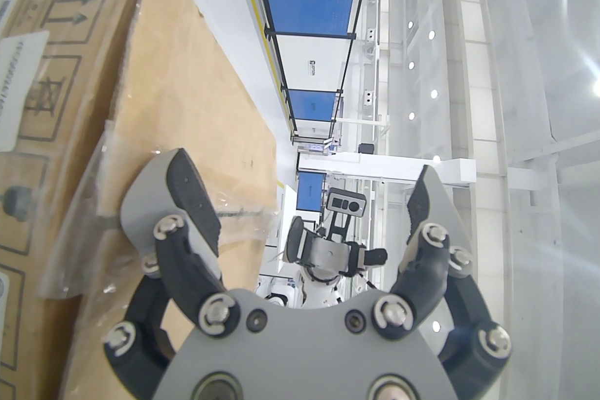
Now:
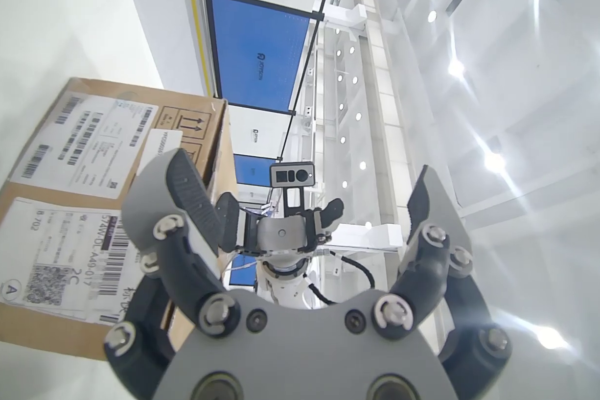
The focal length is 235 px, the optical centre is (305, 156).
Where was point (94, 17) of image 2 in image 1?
out of view
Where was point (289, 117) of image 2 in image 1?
[349, 42]
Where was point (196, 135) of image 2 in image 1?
[71, 36]
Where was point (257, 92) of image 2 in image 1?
[309, 15]
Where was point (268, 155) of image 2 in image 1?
[327, 89]
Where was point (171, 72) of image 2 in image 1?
[212, 2]
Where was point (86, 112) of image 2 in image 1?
out of view
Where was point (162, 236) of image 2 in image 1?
on the gripper
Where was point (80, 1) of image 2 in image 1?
out of view
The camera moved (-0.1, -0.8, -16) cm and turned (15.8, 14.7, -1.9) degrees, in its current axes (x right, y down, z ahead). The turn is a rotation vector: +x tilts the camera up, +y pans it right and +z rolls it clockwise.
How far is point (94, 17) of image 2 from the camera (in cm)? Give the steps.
Match in image 1: out of view, so can't triangulate
Depth ≈ 25.0 cm
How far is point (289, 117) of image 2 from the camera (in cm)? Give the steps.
Match in image 1: (349, 42)
Lens distortion: small
With the camera's turn undone = (349, 42) rotated by (-15.8, -14.7, 1.9) degrees = (289, 116)
Disparity in y = 116 − 117 = -1 px, too small to triangulate
Depth ≈ 364.3 cm
